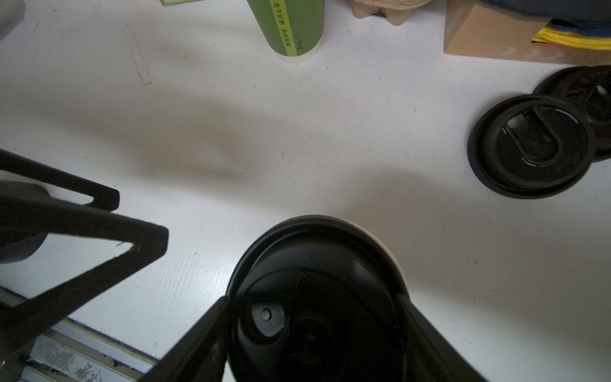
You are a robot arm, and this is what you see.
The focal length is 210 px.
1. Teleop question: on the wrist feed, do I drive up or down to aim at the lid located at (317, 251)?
Up
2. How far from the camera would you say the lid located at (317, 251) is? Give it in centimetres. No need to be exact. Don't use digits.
Nine centimetres
